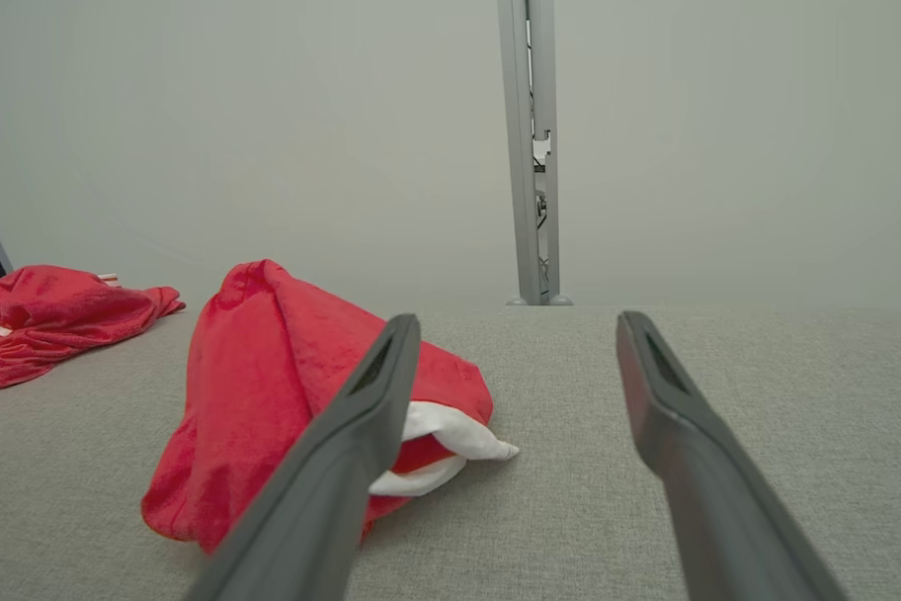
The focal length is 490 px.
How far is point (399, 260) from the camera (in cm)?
80.9
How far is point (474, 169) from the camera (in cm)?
73.5
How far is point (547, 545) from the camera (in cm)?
23.4
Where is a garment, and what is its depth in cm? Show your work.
Pixel: (43, 312)
Edges: (37, 266), (75, 354)
Apparent span = √((75 − 37)² + (354 − 266)²) = 96 px
True span ≈ 8.9 cm
Depth = focal length × true span ÷ apparent span = 490 × 8.9 ÷ 96 = 45.4 cm
